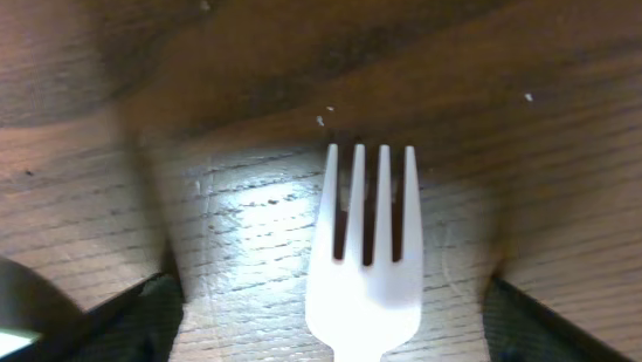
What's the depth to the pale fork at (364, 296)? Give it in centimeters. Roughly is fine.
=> About 9 centimeters.
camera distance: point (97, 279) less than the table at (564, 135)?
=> No.
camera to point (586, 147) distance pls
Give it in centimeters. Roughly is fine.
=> About 8 centimeters.
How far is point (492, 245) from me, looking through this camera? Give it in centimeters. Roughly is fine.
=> About 9 centimeters.
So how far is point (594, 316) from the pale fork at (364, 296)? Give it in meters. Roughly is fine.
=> About 0.06 meters.
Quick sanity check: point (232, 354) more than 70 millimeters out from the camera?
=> Yes.
